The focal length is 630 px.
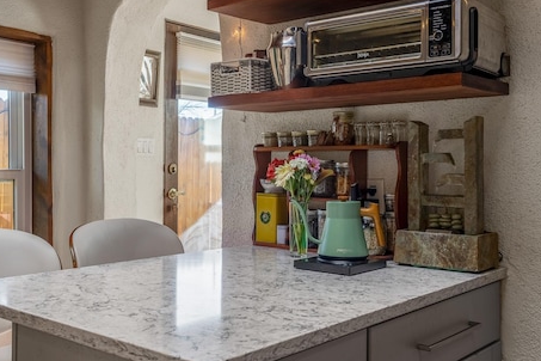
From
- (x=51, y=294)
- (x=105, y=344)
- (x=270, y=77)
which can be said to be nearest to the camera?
(x=105, y=344)

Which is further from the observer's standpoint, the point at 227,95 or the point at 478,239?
the point at 227,95

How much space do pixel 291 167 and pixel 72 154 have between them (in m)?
1.59

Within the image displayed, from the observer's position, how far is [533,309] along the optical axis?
1.92 metres

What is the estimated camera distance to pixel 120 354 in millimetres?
1116

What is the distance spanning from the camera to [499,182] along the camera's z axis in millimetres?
1986

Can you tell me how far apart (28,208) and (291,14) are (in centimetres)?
170

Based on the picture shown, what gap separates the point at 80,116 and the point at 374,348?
7.54ft

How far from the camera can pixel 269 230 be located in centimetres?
236

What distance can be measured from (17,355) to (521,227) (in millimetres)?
1461

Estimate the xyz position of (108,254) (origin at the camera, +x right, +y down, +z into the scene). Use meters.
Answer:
(-0.59, 0.27, 2.27)

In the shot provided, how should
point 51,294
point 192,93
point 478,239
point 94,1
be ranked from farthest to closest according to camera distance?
point 192,93 → point 94,1 → point 478,239 → point 51,294

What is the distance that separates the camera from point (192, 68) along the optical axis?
4.32 metres

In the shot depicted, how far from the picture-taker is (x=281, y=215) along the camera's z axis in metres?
2.35

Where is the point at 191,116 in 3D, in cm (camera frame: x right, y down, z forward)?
(-55, -45, 440)

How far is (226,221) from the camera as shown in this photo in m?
2.63

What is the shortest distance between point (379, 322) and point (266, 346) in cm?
38

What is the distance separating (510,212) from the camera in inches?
77.5

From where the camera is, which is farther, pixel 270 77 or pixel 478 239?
pixel 270 77

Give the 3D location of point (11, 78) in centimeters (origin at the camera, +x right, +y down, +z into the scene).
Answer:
(-125, -49, 297)

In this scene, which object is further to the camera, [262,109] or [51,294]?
[262,109]

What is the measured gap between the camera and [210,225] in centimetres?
454

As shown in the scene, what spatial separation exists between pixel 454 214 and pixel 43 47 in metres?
2.15
